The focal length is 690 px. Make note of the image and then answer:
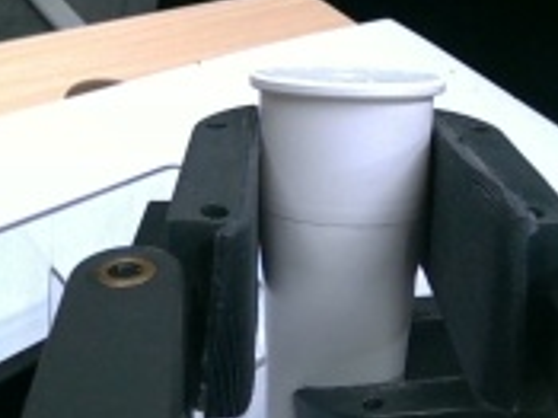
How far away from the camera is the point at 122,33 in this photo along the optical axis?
0.485 metres

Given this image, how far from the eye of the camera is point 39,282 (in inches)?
7.69

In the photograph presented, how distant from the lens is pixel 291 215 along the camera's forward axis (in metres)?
0.096

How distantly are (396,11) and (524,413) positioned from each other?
1.154 meters

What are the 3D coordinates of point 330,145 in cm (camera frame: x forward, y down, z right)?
(8.9, -0.8, 0.7)

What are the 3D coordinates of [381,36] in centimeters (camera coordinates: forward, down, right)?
(52.3, -13.2, 7.8)

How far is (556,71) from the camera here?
973 millimetres

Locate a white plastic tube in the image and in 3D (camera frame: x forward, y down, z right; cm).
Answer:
(345,196), at (9.2, -0.2, 0.9)

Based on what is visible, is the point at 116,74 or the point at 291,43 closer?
the point at 116,74

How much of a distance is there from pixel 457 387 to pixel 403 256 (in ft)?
0.061

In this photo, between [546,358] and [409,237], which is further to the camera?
[409,237]

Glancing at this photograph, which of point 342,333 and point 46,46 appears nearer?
point 342,333

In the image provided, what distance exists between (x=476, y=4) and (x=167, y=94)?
773mm

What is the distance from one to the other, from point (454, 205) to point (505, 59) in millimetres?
1018

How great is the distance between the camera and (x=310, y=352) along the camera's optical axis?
0.102 meters

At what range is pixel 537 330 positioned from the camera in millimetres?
76

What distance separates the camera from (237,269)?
0.079 m

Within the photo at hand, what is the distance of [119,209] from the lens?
201 mm
